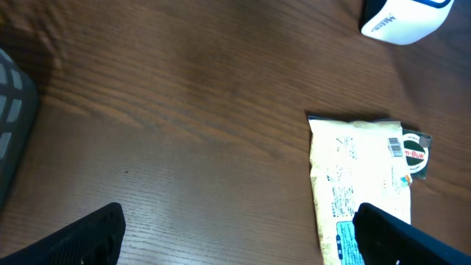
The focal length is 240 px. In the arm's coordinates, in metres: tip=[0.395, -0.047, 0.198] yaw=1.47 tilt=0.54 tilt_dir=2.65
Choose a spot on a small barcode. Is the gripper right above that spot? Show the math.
Small barcode: pixel (394, 144)
Going straight down, the gripper lands at: (199, 166)
Error right in the picture ≈ 0.238 m
Error up in the picture ≈ 0.028 m
Picture right, in the arm's axes = (cos(yaw), sin(yaw)) = (cos(1.47), sin(1.47)) = (0.101, 0.995)
Picture up, in the arm's axes = (-sin(yaw), cos(yaw)) = (-0.995, 0.101)
Move = error right * picture right + error up * picture up = 0.238 * (0.101, 0.995) + 0.028 * (-0.995, 0.101) = (-0.004, 0.240) m
Target = tip + move = (0.395, -0.047) + (-0.004, 0.240) = (0.391, 0.193) m
Length of the move = sqrt((-0.004)^2 + 0.240^2) = 0.240 m
Lined up (within 0.02 m)? 0.240 >= 0.02, so no
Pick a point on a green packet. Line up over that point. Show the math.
Green packet: pixel (417, 140)
Going straight down, the gripper lands at: (199, 166)
Error right in the picture ≈ 0.297 m
Error up in the picture ≈ 0.034 m
Picture right, in the arm's axes = (cos(yaw), sin(yaw)) = (cos(1.47), sin(1.47)) = (0.101, 0.995)
Picture up, in the arm's axes = (-sin(yaw), cos(yaw)) = (-0.995, 0.101)
Move = error right * picture right + error up * picture up = 0.297 * (0.101, 0.995) + 0.034 * (-0.995, 0.101) = (-0.004, 0.299) m
Target = tip + move = (0.395, -0.047) + (-0.004, 0.299) = (0.391, 0.252) m
Length of the move = sqrt((-0.004)^2 + 0.299^2) = 0.299 m
Already lined up (within 0.02 m)? 0.299 >= 0.02, so no
